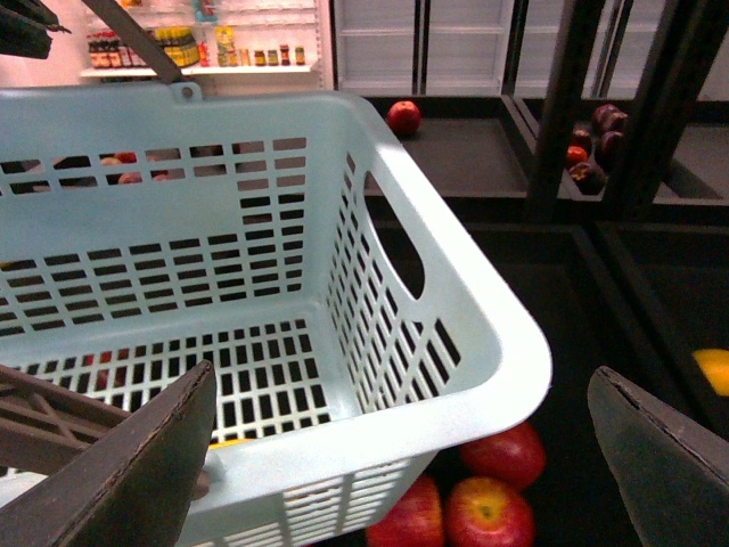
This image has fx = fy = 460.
Camera-to-basket seen at (480, 341) range? Give it in centimetres.
Answer:
18.2 cm
sideways move needed to align with the basket seen at (480, 341)? Give it in centimetres.
Answer:
right 3.8 cm
